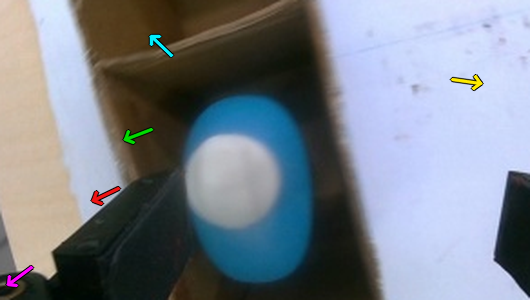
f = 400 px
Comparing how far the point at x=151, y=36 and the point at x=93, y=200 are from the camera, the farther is the point at x=93, y=200.
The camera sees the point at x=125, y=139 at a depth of 18.0 cm.
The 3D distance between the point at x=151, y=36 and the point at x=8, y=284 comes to 20.8 cm.
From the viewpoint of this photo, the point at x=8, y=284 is 6.7 cm away.
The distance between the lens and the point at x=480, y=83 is 30.9 cm.
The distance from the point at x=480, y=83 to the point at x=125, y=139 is 27.5 cm.
